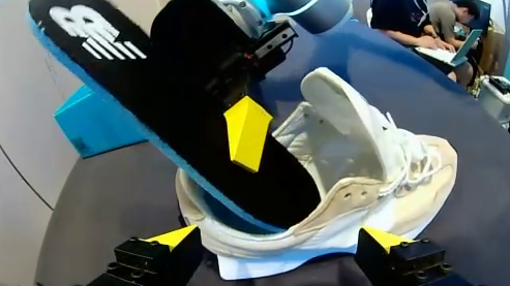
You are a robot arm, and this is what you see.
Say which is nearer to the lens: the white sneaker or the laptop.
the white sneaker
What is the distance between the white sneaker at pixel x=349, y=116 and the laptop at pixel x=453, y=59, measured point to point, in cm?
121.2cm
